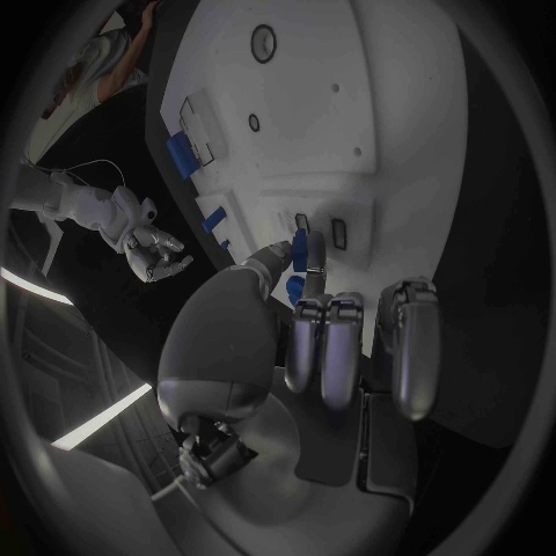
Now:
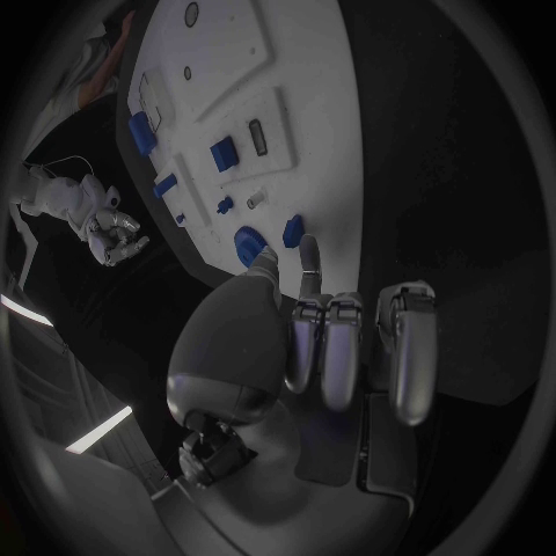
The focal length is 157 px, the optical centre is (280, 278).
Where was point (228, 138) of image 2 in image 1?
[303, 218]
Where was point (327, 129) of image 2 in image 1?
[405, 254]
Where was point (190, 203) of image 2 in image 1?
[239, 236]
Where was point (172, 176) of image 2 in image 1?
[220, 210]
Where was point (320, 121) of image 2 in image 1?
[401, 246]
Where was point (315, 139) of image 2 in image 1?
[392, 256]
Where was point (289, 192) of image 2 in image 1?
[353, 277]
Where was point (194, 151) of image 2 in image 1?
[250, 196]
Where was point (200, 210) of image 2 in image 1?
[251, 246]
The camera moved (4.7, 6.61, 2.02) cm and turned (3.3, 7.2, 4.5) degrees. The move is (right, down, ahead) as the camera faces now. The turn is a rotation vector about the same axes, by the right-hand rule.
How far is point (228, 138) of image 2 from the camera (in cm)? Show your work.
Match in image 1: (303, 218)
Lens distortion: too large to triangulate
Depth ≈ 11.6 cm
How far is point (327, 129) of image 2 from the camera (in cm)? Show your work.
Match in image 1: (405, 254)
Lens distortion: too large to triangulate
Depth ≈ 8.6 cm
